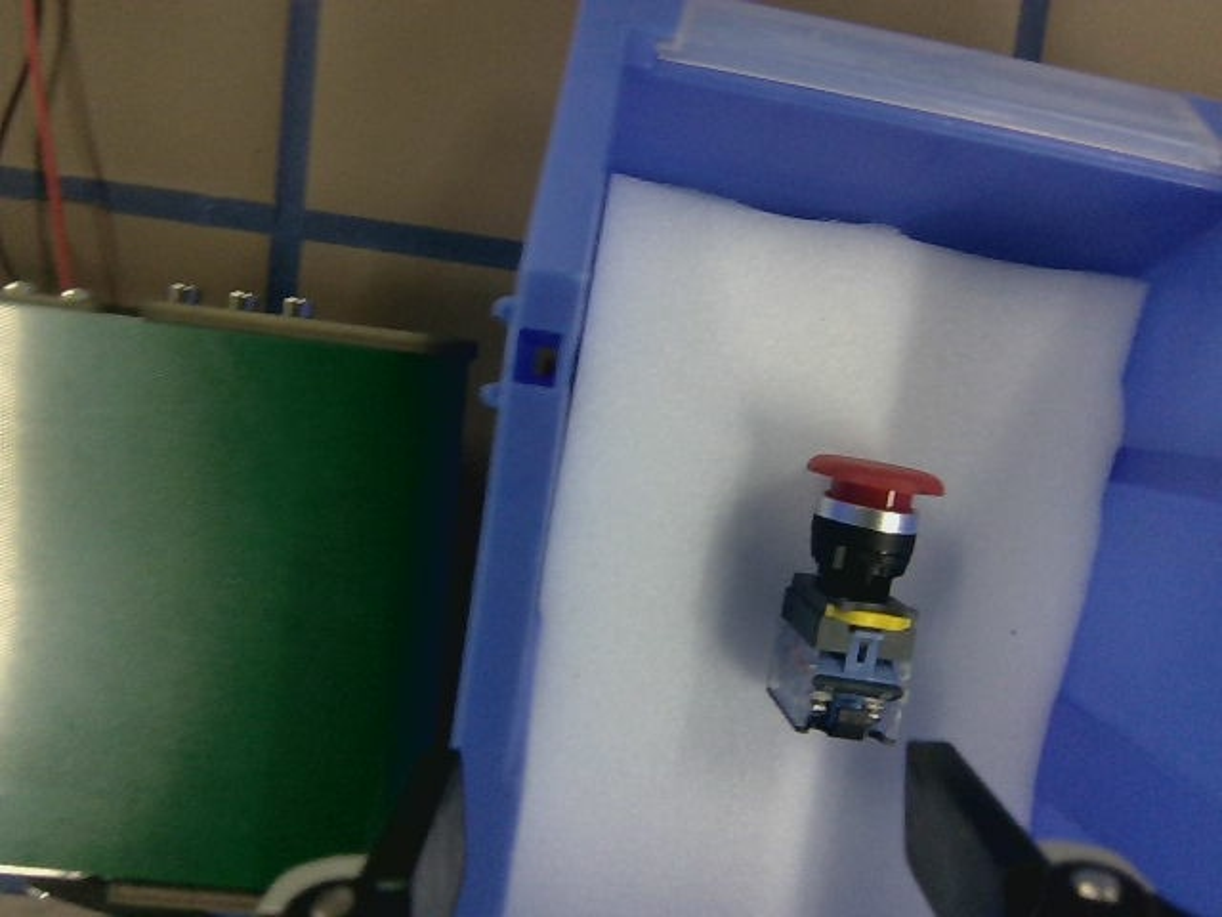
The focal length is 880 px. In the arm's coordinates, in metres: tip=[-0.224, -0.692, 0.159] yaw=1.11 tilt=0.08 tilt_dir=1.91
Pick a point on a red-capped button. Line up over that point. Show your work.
Red-capped button: at (863, 482)
Where the gripper would land: (633, 622)
Error right in the image ≈ 0.064 m
Error up in the image ≈ 0.047 m
Image right, in the arm's axes = (cos(yaw), sin(yaw)) = (cos(1.11), sin(1.11)) = (0.445, 0.896)
Image up, in the arm's axes = (-sin(yaw), cos(yaw)) = (-0.896, 0.445)
Move = error right * image right + error up * image up = 0.064 * (0.445, 0.896) + 0.047 * (-0.896, 0.445) = (-0.014, 0.078) m
Goal = tip + move = (-0.224, -0.692) + (-0.014, 0.078) = (-0.238, -0.614) m
Distance to move = sqrt((-0.014)^2 + 0.078^2) = 0.079 m
Lined up before moving (within 0.02 m)? 0.079 >= 0.02, so no
